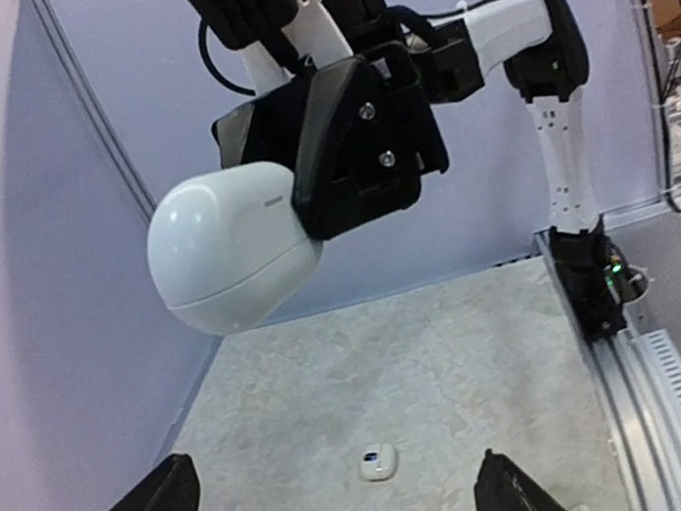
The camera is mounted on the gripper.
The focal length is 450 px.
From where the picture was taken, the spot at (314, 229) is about 12.9 centimeters away.
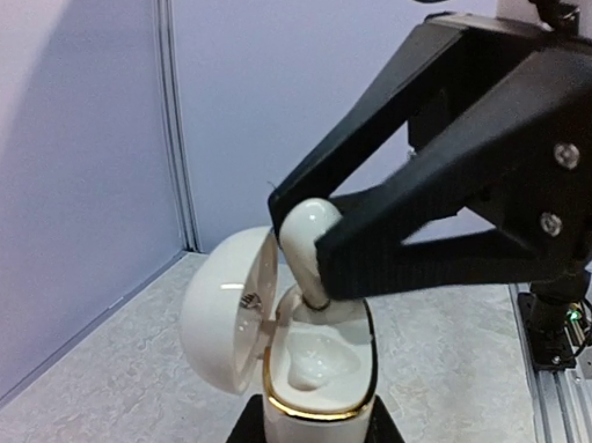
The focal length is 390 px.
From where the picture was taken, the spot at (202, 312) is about 7.3 centimeters away.
